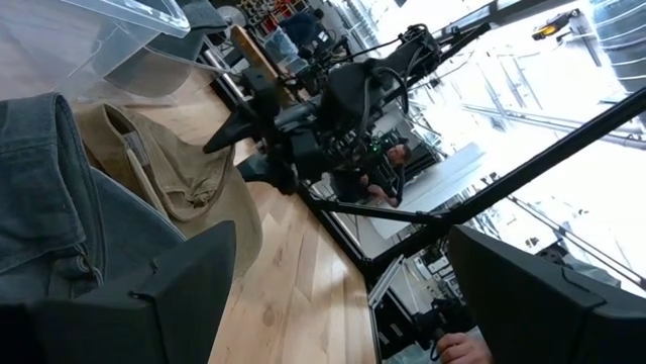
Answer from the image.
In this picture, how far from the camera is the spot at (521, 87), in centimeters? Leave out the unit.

419.4

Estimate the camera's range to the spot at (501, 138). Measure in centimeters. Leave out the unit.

461.2

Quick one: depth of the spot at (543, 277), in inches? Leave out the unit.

2.8

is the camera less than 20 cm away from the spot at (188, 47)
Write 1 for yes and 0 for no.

0

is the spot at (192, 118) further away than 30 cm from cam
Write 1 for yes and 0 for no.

1

